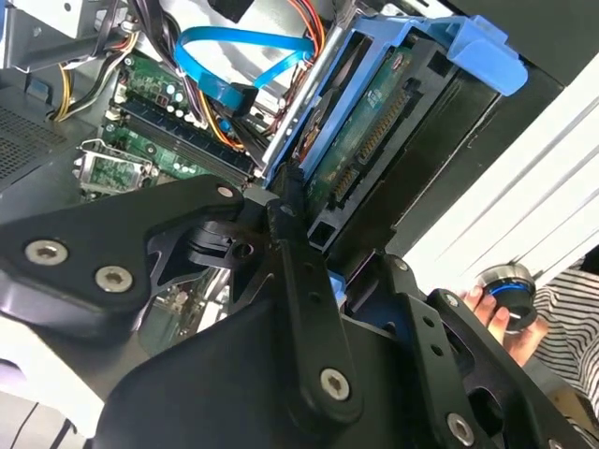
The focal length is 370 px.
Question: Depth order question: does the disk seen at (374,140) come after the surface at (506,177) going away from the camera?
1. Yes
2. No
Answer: 2

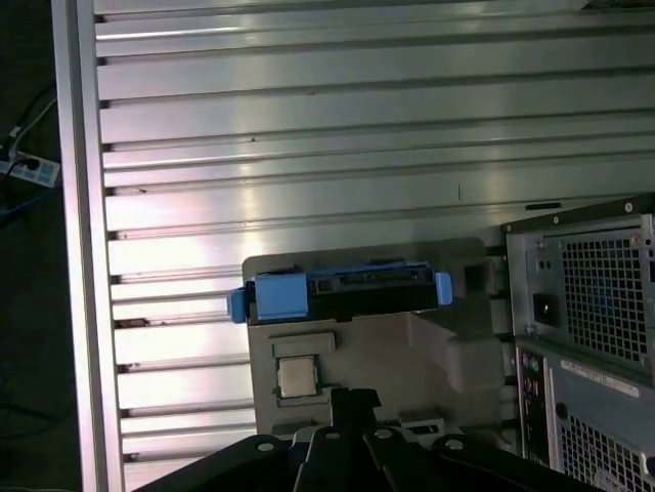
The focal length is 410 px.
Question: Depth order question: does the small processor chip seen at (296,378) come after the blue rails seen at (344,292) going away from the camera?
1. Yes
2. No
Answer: 1

